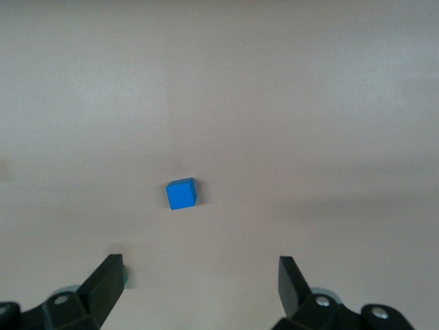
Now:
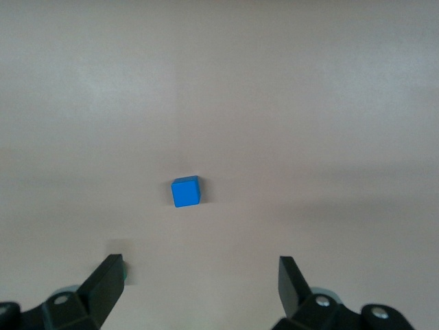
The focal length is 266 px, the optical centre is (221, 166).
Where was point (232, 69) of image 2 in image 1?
[222, 70]
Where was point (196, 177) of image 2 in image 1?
[191, 179]
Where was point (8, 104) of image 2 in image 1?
[5, 114]
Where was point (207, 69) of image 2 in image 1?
[197, 71]
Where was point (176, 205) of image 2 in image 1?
[172, 208]
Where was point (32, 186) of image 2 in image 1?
[31, 194]
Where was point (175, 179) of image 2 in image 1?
[171, 182]
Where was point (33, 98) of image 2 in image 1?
[29, 108]
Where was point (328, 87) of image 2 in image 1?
[319, 84]
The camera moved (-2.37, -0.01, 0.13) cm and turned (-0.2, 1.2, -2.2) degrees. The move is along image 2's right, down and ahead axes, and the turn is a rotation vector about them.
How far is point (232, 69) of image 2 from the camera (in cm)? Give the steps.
In image 1: (222, 70)
Lens distortion: small
With the camera's turn undone = (222, 70) rotated by (0.2, -1.2, 2.2) degrees = (220, 69)
Shift in x = 220 - 232 = -12 px
Pixels from centre = 220 - 221 = -1 px
Depth = (focal length * move right - pixels from centre * move ahead) / shift = (266 * (-2.37) - (-1) * 0.13) / (-12) = (-630.42 - (-0.13)) / (-12) = -630.29 / (-12) = 52.5 cm
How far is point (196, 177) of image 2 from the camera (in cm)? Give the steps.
In image 1: (191, 179)
Lens distortion: small
With the camera's turn undone = (191, 179) rotated by (0.2, -1.2, 2.2) degrees = (185, 177)
Shift in x = 185 - 196 = -11 px
Pixels from centre = 185 - 221 = -36 px
Depth = (focal length * move right - pixels from centre * move ahead) / shift = (266 * (-2.37) - (-36) * 0.13) / (-11) = (-630.42 - (-4.68)) / (-11) = -625.74 / (-11) = 56.9 cm
